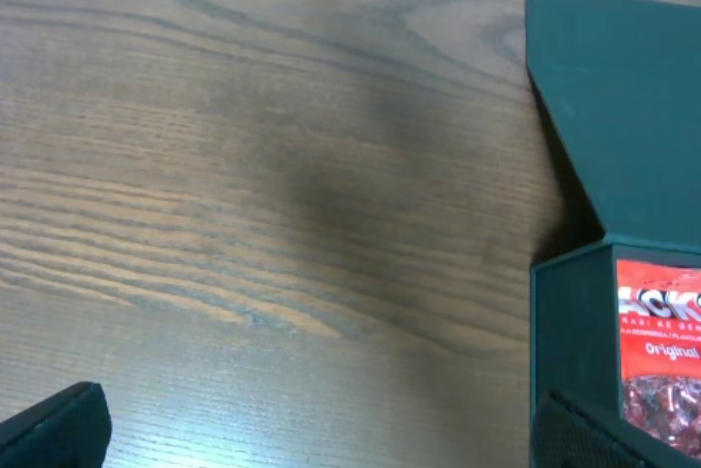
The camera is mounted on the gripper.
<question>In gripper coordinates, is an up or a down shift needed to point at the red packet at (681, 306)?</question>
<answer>down</answer>
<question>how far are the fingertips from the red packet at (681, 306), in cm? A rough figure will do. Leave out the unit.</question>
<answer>31</answer>
